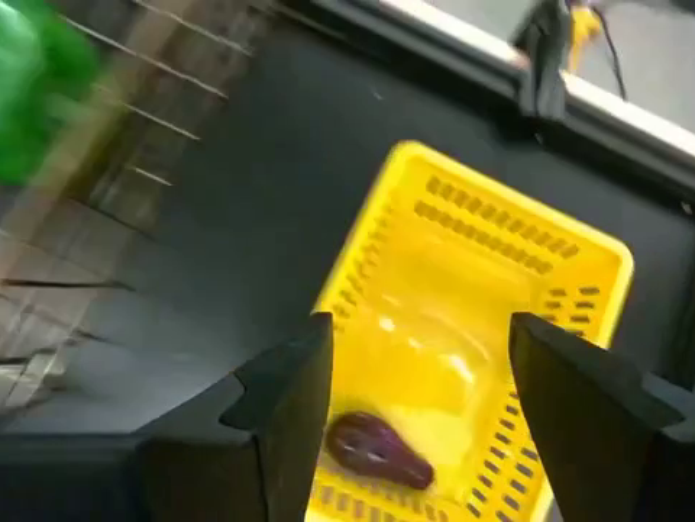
To grab the yellow bin at (464, 254), do I steer left or right? Answer: Right
Determine the axial distance between the fingertips and the dark red fruit at (367, 447). Roughly is fine. Answer: About 3 in
remaining fingertip advance to the yellow bin at (464, 254)? Roughly is fine. Answer: About 6 in
Which way should you move, and how far in each direction, so you point directly at the dark red fruit at (367, 447)? Roughly is fine. Answer: Left by 1 in / down by 4 in
